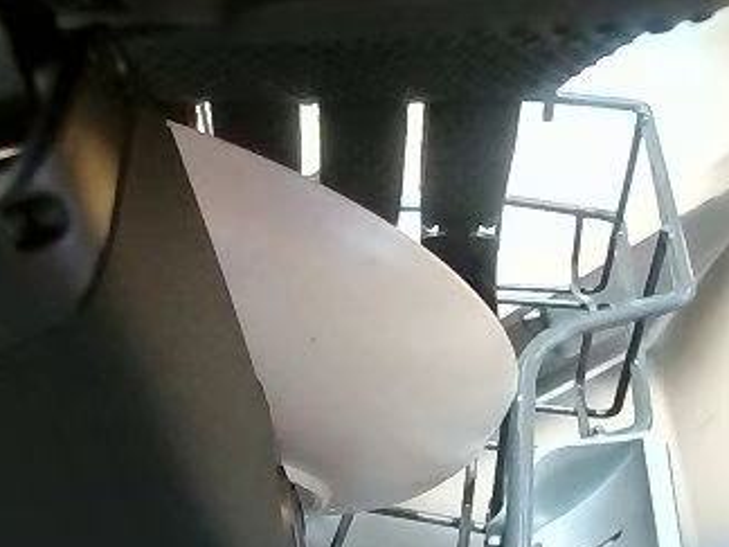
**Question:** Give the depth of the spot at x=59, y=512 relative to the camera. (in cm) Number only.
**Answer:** 5.8

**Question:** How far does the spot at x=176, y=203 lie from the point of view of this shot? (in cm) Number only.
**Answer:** 6.5

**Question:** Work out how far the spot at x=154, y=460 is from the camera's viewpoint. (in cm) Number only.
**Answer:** 5.8

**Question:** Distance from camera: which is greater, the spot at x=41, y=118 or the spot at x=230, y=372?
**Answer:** spot at x=230, y=372

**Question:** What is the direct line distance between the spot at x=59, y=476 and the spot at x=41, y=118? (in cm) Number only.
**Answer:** 3.0

